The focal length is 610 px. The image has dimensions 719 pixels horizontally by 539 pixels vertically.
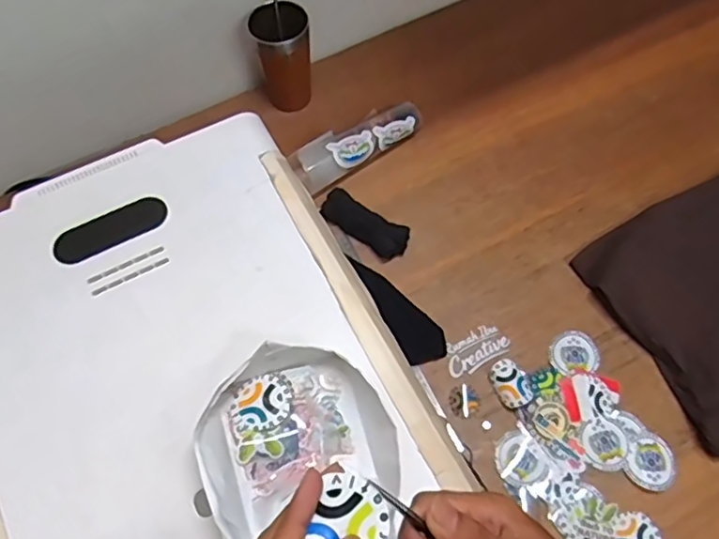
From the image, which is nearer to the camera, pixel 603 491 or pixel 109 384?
pixel 109 384

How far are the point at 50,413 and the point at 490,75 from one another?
75.8 centimetres

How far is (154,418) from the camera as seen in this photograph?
56.4cm

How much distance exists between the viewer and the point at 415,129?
901mm

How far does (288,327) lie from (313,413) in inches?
3.68

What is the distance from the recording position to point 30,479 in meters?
0.538

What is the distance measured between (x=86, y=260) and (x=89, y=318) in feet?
0.228

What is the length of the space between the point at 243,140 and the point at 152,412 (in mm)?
316

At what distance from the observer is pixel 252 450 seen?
535 millimetres

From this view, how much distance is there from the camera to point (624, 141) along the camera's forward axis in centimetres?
90.9

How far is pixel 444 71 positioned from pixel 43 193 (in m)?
0.582

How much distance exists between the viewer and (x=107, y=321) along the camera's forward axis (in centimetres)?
60.3

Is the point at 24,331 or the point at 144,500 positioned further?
the point at 24,331

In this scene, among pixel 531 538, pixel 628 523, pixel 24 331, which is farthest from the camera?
pixel 628 523

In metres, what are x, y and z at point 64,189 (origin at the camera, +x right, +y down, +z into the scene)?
(-0.330, -0.090, 0.680)

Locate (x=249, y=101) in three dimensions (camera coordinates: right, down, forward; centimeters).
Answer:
(-17.6, -26.7, 96.9)

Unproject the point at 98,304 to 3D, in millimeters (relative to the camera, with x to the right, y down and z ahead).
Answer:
(-263, 35, 612)

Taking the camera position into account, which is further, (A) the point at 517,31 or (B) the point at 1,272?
(A) the point at 517,31

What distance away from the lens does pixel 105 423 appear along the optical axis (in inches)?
21.95

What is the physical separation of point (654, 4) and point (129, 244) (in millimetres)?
941

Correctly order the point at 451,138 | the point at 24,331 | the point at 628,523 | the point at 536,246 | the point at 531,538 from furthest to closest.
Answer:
the point at 451,138
the point at 536,246
the point at 628,523
the point at 24,331
the point at 531,538

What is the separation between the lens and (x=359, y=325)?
1.985ft

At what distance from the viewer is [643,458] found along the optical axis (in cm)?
70.1
